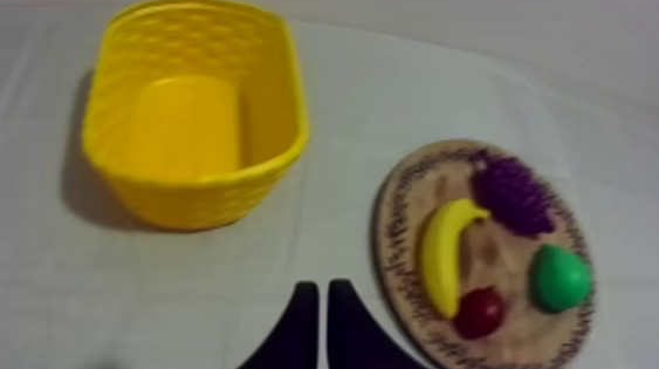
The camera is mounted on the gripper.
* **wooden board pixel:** (393,237)
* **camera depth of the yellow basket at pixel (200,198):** 0.357 meters
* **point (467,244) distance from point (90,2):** 0.610 meters
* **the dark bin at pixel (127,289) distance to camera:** not found
